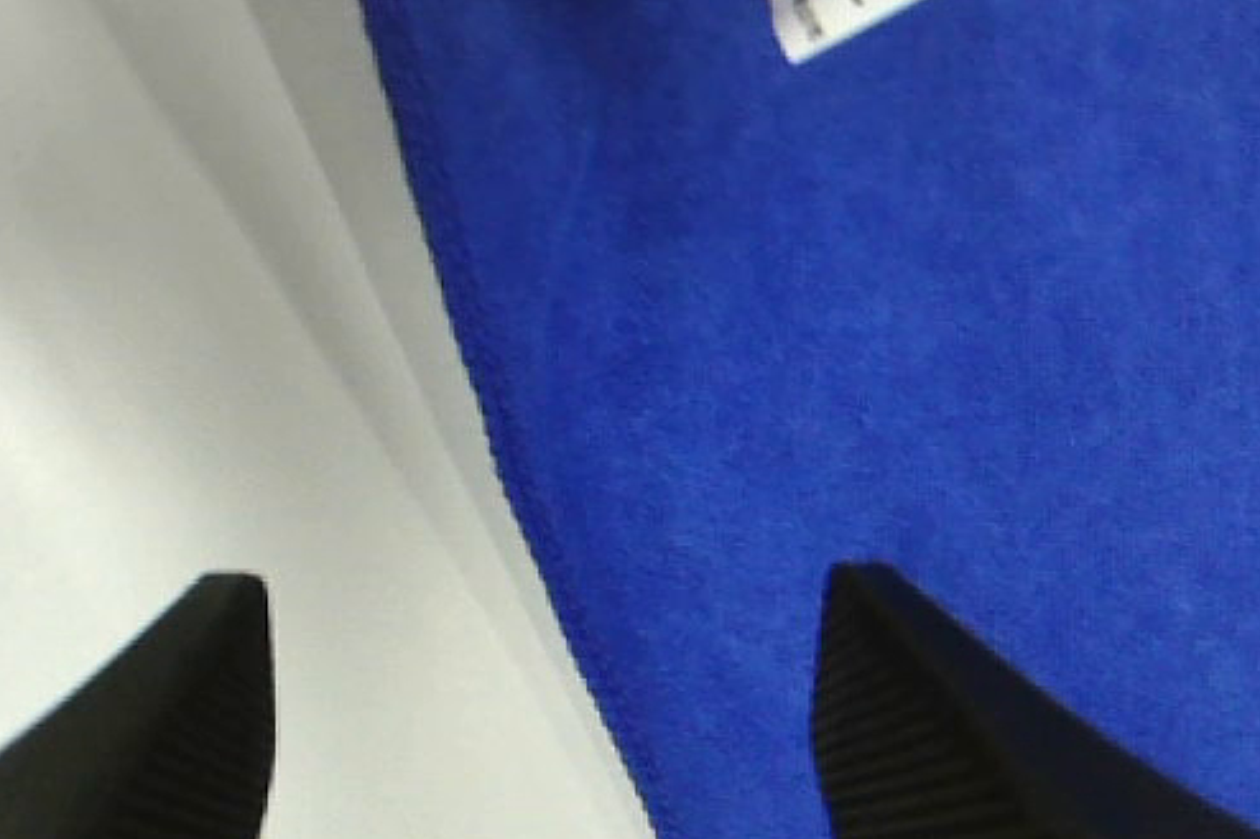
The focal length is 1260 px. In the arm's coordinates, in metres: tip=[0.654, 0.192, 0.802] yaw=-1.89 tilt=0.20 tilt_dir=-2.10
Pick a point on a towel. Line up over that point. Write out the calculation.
Towel: at (955, 411)
Where the gripper would land: (442, 360)
Offset right in the picture: about 0.083 m
Offset up in the picture: about -0.014 m
Picture right, in the arm's axes = (cos(yaw), sin(yaw)) = (cos(-1.89), sin(-1.89)) = (-0.314, -0.949)
Picture up, in the arm's axes = (-sin(yaw), cos(yaw)) = (0.949, -0.314)
Move = offset right * picture right + offset up * picture up = 0.083 * (-0.314, -0.949) + (-0.014) * (0.949, -0.314) = (-0.039, -0.074) m
Goal = tip + move = (0.654, 0.192) + (-0.039, -0.074) = (0.615, 0.118) m
Length of the move = sqrt((-0.039)^2 + (-0.074)^2) = 0.084 m
Already lined up (within 0.02 m)? 0.084 >= 0.02, so no
